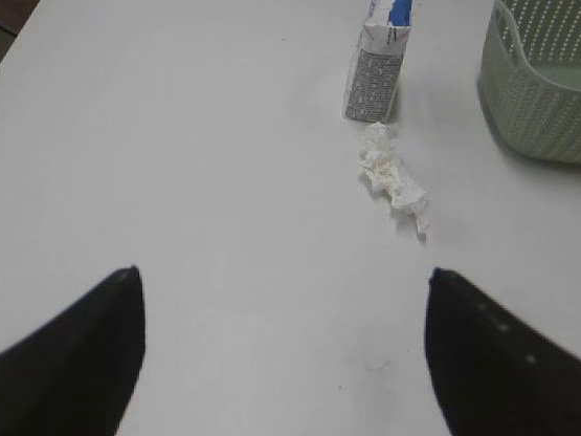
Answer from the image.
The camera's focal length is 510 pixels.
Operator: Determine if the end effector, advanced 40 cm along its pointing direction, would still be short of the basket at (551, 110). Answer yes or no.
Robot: No
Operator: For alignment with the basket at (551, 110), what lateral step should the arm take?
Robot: Right by 20.4 cm
